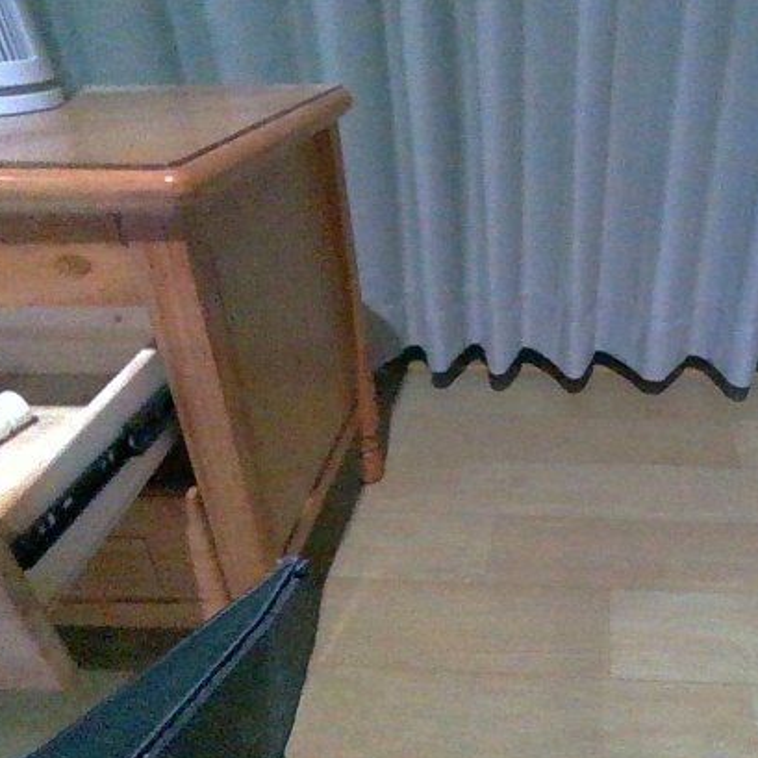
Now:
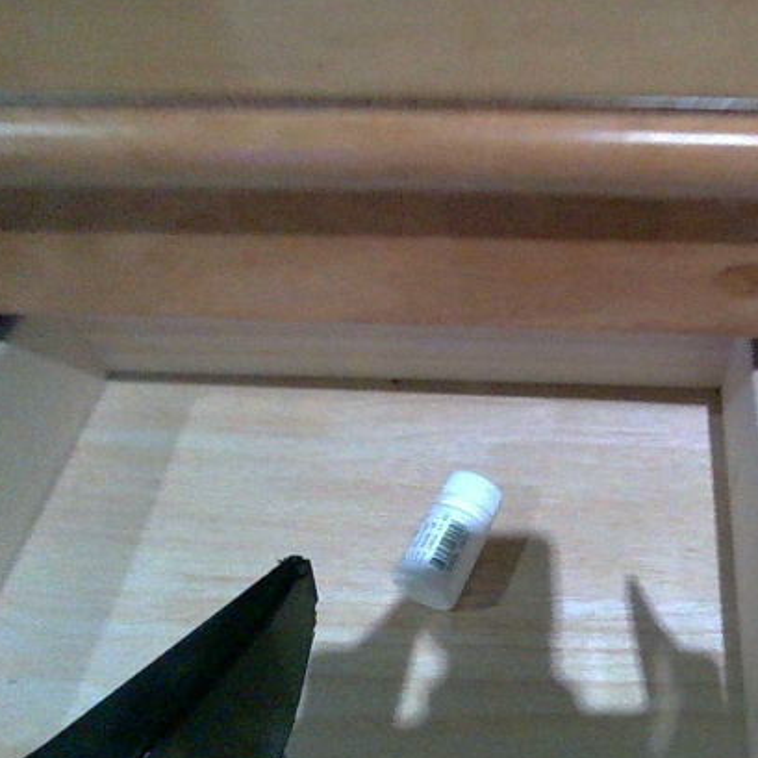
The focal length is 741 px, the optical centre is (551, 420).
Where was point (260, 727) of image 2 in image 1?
on the gripper
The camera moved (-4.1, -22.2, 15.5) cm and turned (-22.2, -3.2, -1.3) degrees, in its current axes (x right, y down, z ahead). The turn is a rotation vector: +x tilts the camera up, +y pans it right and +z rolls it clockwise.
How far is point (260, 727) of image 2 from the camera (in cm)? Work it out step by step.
Same point in image 1: it moves with the camera, so can't triangulate
Depth by eye: about 8.5 cm
